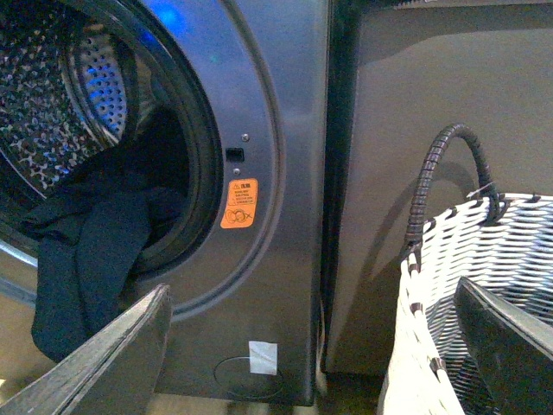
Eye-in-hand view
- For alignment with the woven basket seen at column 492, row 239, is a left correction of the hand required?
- no
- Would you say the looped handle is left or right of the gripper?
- To bring the tool in line with the looped handle, nudge it right.
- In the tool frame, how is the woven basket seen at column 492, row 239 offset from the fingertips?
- Measured from the fingertips in the gripper's own frame, the woven basket seen at column 492, row 239 lies 21.7 cm right, 13.5 cm down and 21.9 cm forward.
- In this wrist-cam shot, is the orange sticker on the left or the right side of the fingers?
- With respect to the fingers, the orange sticker is located on the left.
